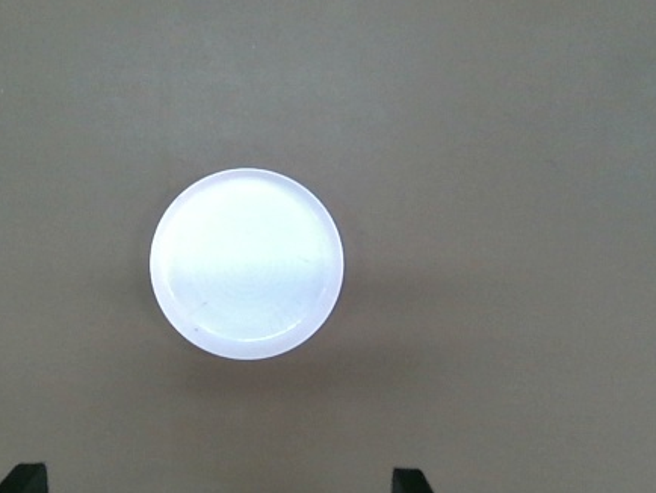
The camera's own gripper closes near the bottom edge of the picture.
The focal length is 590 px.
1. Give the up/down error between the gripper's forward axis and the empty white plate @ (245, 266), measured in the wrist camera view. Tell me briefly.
1.4 centimeters up relative to the gripper axis.
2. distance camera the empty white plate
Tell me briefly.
56.7 centimeters from the camera.
